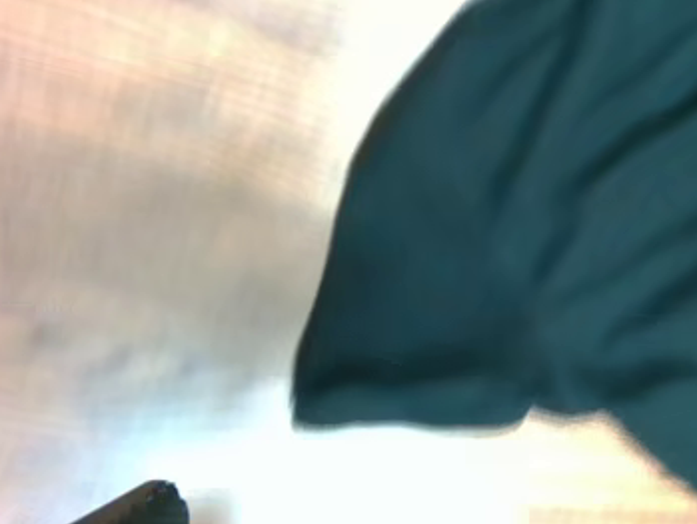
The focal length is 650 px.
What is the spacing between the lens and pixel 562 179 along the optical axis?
32.3cm

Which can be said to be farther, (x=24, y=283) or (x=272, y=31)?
(x=24, y=283)

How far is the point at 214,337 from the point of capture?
34.2 cm

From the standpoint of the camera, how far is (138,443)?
0.353 metres

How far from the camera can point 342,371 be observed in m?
0.344

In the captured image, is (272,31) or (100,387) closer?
(272,31)

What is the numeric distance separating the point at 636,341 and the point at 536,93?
0.481ft

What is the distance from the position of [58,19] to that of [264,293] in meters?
0.149

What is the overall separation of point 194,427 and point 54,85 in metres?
0.174

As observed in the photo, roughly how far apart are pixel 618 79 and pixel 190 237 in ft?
0.741

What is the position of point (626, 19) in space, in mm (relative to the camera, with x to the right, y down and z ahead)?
(137, -121, 308)

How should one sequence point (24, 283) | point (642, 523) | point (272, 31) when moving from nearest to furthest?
point (272, 31), point (24, 283), point (642, 523)

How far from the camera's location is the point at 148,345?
342 millimetres

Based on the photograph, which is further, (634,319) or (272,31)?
(634,319)

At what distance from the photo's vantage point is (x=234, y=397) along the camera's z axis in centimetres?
34.8

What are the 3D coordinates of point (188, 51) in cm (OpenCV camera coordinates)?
(-7.0, -9.5, 31.6)

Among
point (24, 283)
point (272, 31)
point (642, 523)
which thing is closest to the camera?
point (272, 31)

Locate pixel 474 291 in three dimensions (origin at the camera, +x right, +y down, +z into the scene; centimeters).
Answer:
(6.6, 1.5, 33.5)

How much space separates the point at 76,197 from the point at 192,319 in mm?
76

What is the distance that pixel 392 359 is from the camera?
342mm

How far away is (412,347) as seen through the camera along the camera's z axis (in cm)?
34.1

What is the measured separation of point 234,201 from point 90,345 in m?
0.101

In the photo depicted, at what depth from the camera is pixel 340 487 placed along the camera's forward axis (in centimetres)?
35.8
